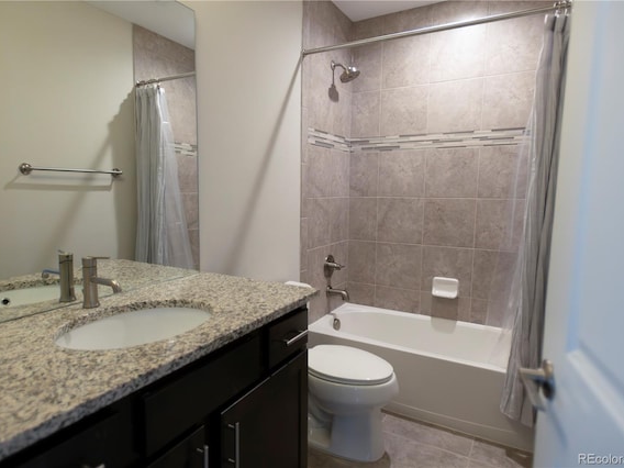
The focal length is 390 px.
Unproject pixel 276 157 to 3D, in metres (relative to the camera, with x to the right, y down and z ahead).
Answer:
(-0.21, -0.44, 2.22)

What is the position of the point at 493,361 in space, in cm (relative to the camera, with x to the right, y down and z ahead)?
(101, 72, 219)

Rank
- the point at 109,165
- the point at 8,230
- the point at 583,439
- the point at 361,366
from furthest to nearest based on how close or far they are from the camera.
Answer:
the point at 361,366
the point at 109,165
the point at 8,230
the point at 583,439

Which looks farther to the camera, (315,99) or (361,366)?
(315,99)

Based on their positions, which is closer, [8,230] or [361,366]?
[8,230]

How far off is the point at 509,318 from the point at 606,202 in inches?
69.2

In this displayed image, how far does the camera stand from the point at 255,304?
1241mm

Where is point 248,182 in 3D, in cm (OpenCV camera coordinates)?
(-34, -27, 206)

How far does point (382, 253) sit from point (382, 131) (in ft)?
3.00

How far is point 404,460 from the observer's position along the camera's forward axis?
1.92 metres

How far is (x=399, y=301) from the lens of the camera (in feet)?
9.69

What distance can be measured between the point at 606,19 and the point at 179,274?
1528mm

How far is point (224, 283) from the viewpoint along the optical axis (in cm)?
151

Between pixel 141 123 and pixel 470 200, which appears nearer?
pixel 141 123

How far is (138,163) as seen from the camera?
4.67ft

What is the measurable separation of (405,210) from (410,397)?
1275 mm

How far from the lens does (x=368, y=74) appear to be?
2.89m

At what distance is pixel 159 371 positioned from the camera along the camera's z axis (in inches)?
31.8

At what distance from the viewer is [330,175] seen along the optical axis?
2.75m

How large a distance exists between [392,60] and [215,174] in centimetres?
170

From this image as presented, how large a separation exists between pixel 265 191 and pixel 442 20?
1.72 m

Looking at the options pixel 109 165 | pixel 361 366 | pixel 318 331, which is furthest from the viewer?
pixel 318 331

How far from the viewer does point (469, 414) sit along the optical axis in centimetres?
213
